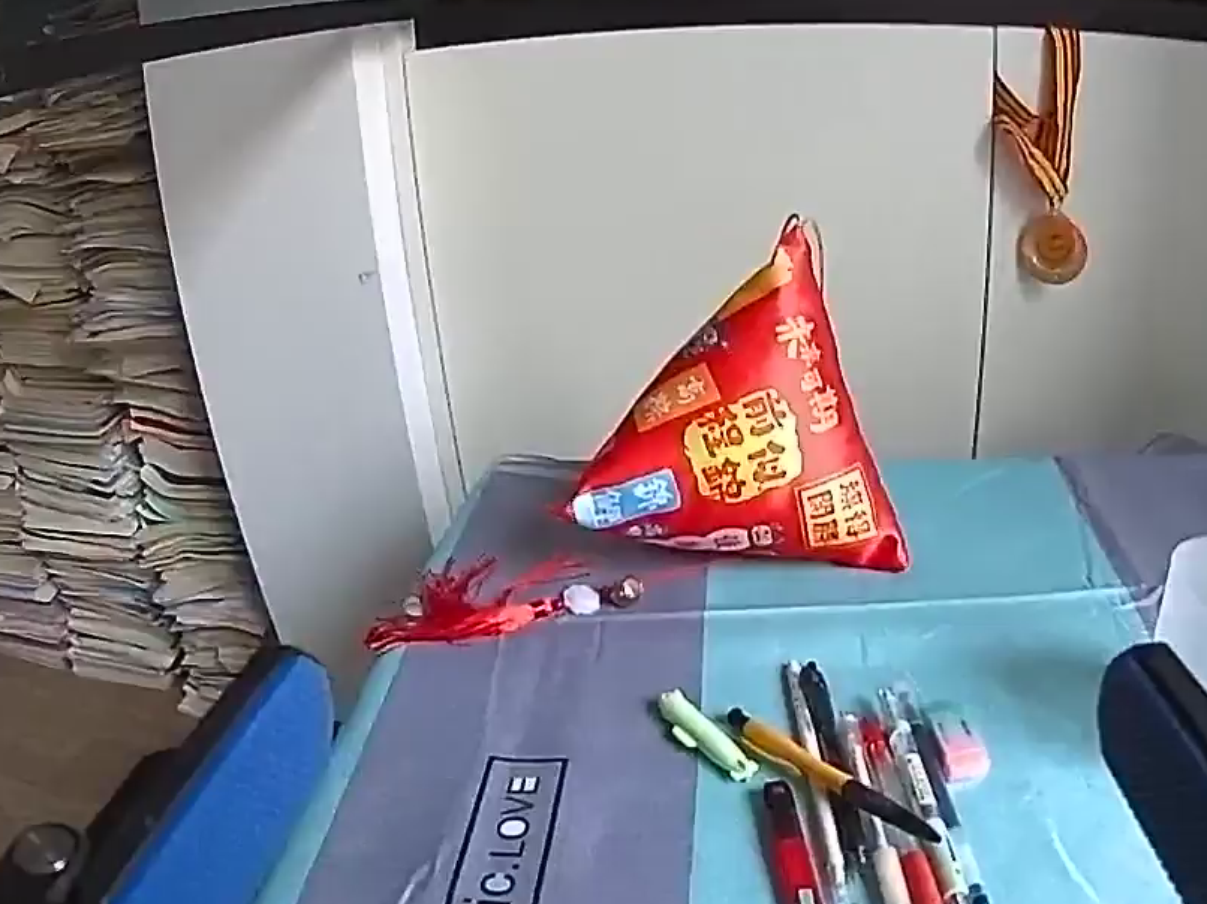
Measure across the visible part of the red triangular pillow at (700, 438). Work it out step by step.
Real span ≈ 15.8 cm
Endpoints: (581, 475), (847, 393)
Span in the image = √((847 - 581)² + (475 - 393)²) = 278 px
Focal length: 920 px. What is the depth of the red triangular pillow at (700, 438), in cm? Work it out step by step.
Depth = focal length · real span / span in the image = 920 · 15.8 / 278 = 52.3 cm
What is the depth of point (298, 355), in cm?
80.2
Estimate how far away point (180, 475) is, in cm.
97.9
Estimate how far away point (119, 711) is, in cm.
107.5
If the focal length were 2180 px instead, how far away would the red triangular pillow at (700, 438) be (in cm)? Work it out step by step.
Depth = focal length · real span / span in the image = 2180 · 15.8 / 278 = 123.9 cm
